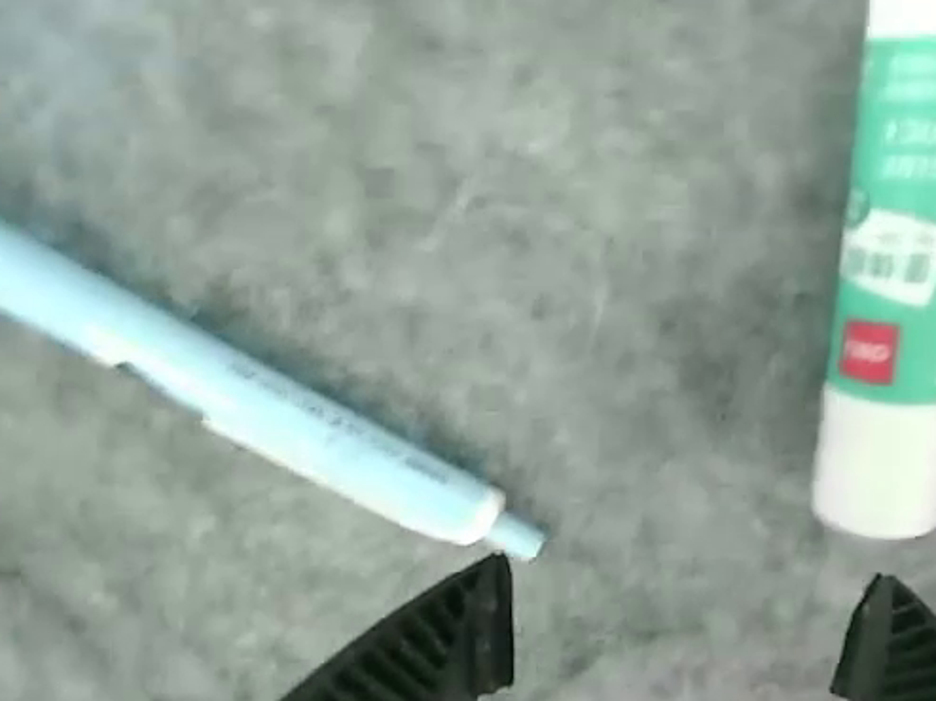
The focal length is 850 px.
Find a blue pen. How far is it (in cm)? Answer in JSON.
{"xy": [247, 402], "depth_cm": 14.2}
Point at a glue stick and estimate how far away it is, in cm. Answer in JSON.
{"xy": [914, 262], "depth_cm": 12.2}
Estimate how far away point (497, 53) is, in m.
0.13
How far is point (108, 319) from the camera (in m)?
0.13
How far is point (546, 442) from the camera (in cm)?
14.7
